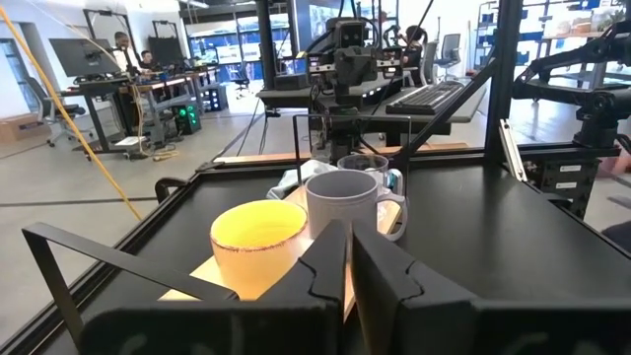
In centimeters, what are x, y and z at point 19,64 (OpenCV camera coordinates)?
(-430.0, -166.9, 455.1)

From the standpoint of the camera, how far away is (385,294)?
2.62 inches

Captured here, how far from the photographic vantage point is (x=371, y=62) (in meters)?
0.546

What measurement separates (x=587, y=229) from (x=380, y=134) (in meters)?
0.641

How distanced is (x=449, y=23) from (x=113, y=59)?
4201mm

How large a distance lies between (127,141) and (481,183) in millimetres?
4297

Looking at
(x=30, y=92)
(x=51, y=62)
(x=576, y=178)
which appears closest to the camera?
(x=576, y=178)

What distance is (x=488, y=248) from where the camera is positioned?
457 mm

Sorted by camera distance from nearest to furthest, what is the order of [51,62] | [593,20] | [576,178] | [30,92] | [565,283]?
[565,283], [576,178], [593,20], [51,62], [30,92]

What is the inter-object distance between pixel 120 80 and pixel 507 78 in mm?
4349

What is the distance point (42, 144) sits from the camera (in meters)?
4.824

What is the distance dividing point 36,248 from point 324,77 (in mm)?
473

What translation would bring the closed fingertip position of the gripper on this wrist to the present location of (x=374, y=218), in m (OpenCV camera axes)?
(0.055, 0.025, 0.262)

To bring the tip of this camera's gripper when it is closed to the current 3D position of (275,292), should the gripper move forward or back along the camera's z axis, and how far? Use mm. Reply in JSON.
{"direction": "back", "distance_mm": 49}

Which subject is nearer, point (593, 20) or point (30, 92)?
point (593, 20)

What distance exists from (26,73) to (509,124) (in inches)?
247.00

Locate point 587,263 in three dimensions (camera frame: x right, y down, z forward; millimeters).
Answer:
(349, 108, 409)

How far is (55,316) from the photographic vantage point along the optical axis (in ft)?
1.301

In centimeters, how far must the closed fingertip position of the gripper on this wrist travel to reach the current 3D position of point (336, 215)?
24.1

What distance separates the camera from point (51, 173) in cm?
368.5

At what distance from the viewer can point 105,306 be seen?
419 mm

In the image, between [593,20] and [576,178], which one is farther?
[593,20]

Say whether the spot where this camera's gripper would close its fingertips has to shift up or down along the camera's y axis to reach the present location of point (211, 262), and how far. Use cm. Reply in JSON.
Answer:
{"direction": "down", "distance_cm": 8.7}

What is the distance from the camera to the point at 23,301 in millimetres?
1715

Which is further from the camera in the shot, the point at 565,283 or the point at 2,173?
the point at 2,173

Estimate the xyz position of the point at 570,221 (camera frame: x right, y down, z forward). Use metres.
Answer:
(0.401, 0.065, 0.501)

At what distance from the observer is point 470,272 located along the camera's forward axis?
41.6 cm
